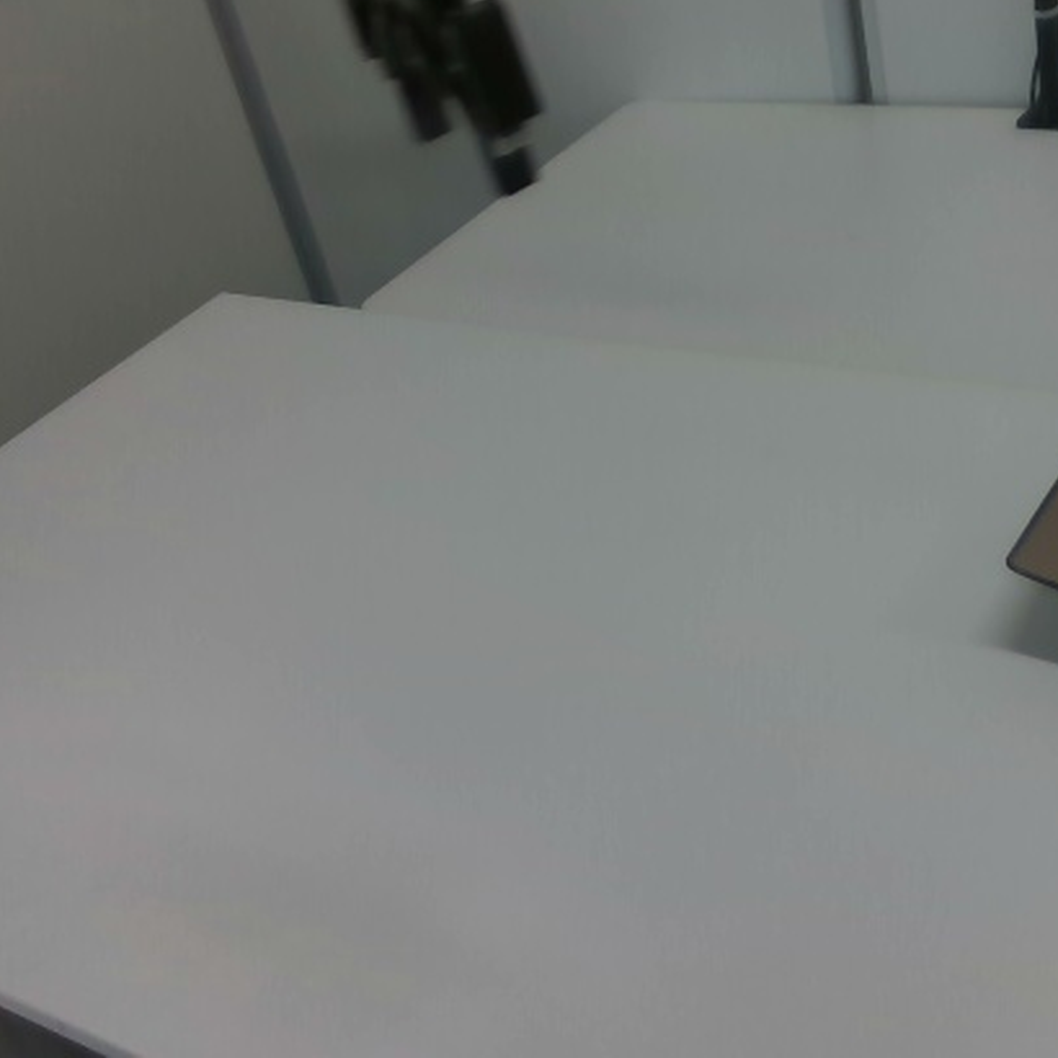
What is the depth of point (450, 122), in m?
0.860
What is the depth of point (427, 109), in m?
0.849
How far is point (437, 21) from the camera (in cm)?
73.9
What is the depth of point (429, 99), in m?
0.847
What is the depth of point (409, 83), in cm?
83.6
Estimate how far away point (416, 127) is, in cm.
85.0
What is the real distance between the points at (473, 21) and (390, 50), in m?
0.099
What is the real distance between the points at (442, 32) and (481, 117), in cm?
4.3
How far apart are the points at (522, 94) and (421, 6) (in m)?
0.062
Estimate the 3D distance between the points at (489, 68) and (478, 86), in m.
0.010
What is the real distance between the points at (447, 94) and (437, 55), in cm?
2.0
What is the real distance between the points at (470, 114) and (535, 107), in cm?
3.4
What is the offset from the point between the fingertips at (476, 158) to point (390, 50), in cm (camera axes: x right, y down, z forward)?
-3.9, -5.0, -2.8
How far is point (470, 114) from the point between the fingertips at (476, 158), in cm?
7.0
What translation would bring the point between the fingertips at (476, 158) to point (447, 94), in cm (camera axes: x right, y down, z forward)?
-0.3, -1.9, -6.9
